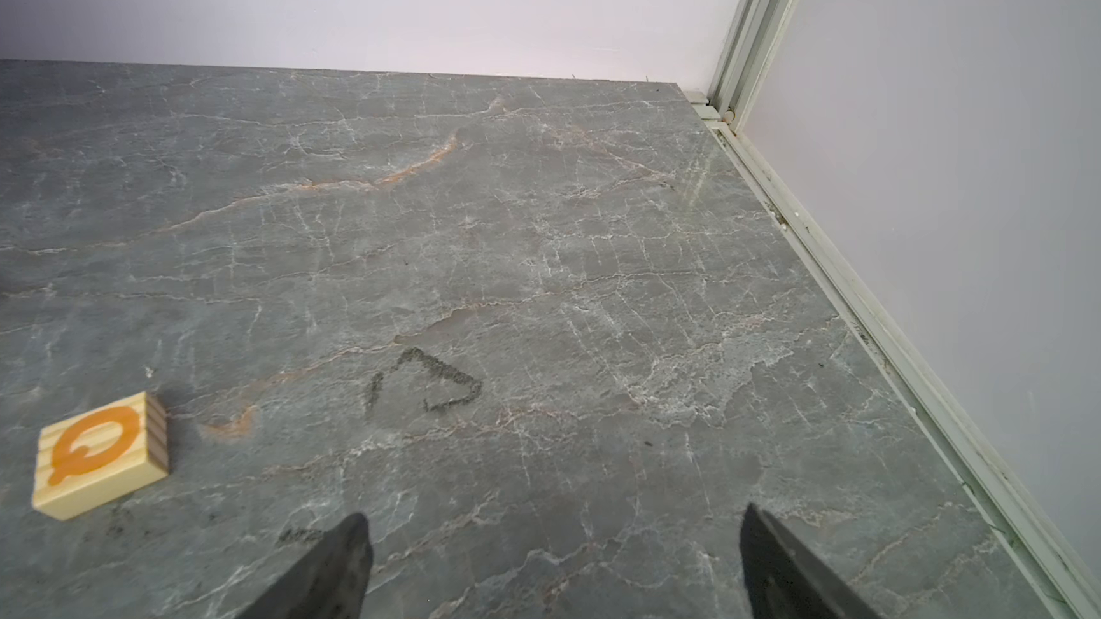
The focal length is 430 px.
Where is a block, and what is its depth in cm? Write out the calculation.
Location: (103, 453)
Edges: (82, 413), (113, 498)
Apparent size = √((113 - 82)² + (498 - 413)²) = 90 px
Actual size ≈ 3.2 cm
Distance = focal length × actual size / apparent size = 430 × 3.2 / 90 = 15.3 cm
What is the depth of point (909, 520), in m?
0.177
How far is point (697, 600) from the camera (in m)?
0.151
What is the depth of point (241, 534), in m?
0.150
